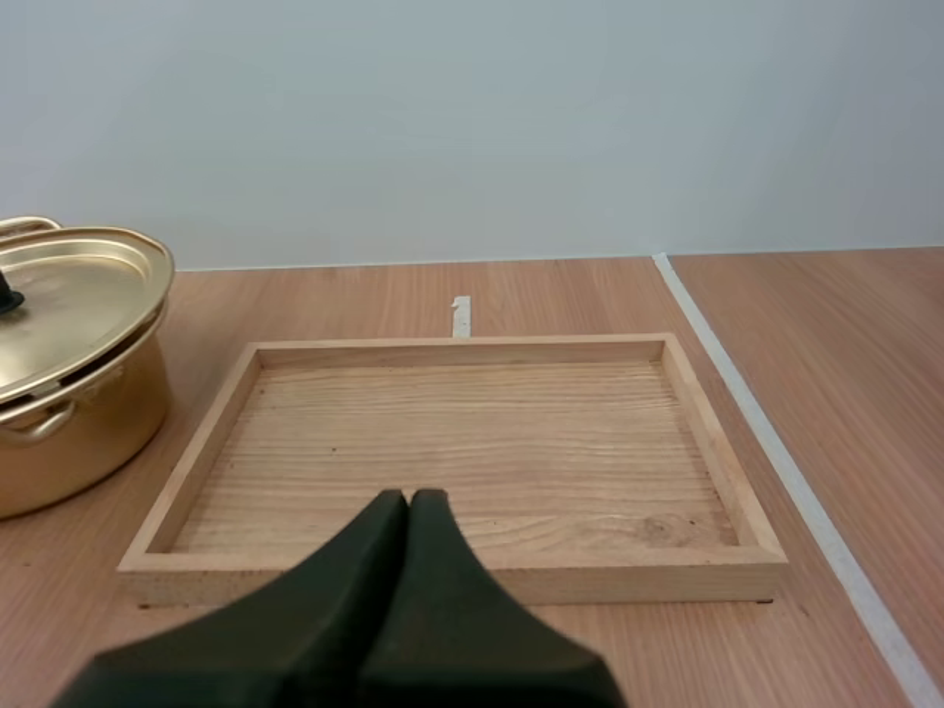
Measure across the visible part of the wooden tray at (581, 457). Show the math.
True span ≈ 25.8 cm
Edge pixels: (171, 476), (739, 466)
Apparent span = √((739 − 171)² + (476 − 466)²) = 568 px
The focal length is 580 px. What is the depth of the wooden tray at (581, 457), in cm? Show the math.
Distance from the camera = focal length × true span ÷ apparent span = 580 × 25.8 ÷ 568 = 26.3 cm
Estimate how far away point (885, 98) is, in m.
0.406
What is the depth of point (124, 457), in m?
0.297
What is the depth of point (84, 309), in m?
0.291
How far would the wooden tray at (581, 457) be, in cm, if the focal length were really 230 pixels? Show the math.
Distance from the camera = focal length × true span ÷ apparent span = 230 × 25.8 ÷ 568 = 10.4 cm
